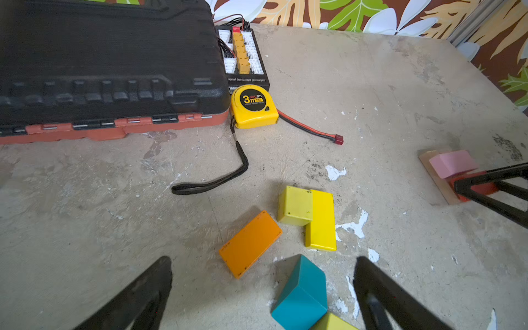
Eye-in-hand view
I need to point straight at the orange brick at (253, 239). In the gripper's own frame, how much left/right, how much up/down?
The alignment correction needed for the orange brick at (253, 239) in the tool frame is 0.007 m left and 0.053 m down.
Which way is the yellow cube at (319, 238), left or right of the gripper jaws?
Measured against the claw, the yellow cube at (319, 238) lies right.
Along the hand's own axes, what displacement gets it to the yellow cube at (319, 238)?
The TCP reaches the yellow cube at (319, 238) after a tool-frame translation of 0.060 m right, 0.062 m down and 0.075 m forward.
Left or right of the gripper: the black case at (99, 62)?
Relative to the gripper, the black case at (99, 62) is on the left.
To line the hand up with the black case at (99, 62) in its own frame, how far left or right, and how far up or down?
Aligning the claw with the black case at (99, 62) in gripper coordinates takes 0.157 m left and 0.088 m up.
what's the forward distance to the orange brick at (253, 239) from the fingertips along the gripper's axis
Depth-wise, along the approach, the orange brick at (253, 239) lies in front of the fingers by 0.066 m.
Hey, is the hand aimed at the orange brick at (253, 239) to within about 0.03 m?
no
